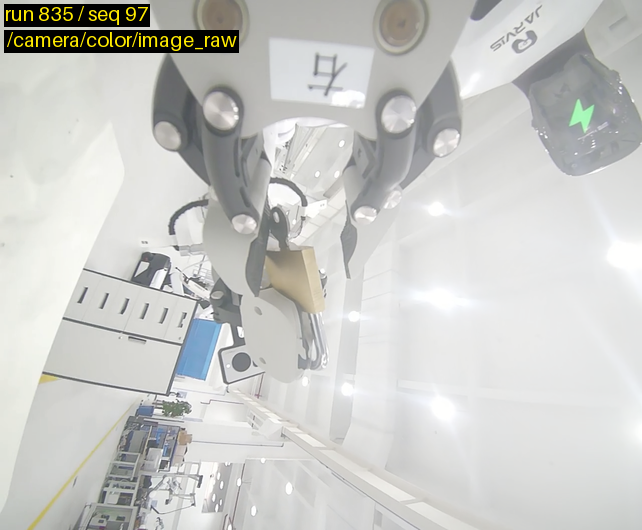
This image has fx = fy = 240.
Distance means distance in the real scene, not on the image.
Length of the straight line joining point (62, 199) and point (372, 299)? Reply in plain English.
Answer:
They're about 3.55 m apart.
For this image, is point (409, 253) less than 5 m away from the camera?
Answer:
yes
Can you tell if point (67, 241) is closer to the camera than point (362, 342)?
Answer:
yes
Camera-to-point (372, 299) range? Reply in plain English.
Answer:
Somewhere near 3.64 m.
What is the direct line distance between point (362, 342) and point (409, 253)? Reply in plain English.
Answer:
About 1.46 m.
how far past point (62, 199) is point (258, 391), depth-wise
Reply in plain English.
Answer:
That's about 5.72 m.
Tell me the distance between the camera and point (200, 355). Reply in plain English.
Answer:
Point (200, 355) sits about 1.57 m away.
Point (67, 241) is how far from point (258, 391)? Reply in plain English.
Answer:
approx 6.43 m
